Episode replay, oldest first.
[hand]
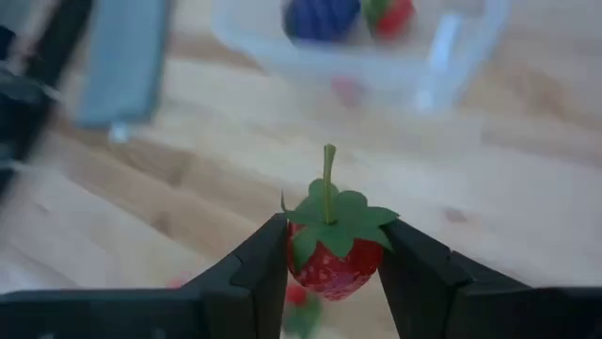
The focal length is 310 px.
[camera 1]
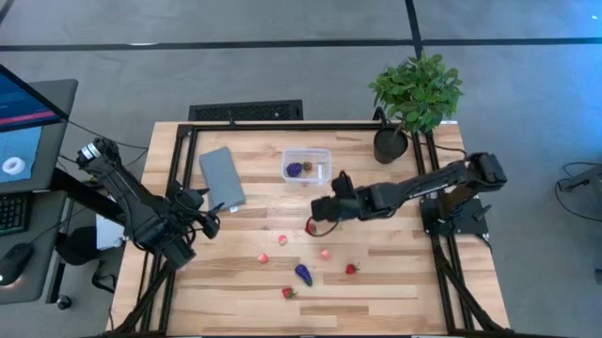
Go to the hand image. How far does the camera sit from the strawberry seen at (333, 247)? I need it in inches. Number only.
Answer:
3.4
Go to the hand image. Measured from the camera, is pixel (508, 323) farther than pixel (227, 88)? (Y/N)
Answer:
N.
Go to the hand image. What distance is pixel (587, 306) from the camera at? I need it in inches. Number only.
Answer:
1.4
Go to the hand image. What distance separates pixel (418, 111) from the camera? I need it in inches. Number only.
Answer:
9.0
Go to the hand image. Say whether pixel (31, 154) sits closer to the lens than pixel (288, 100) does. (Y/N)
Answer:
N.
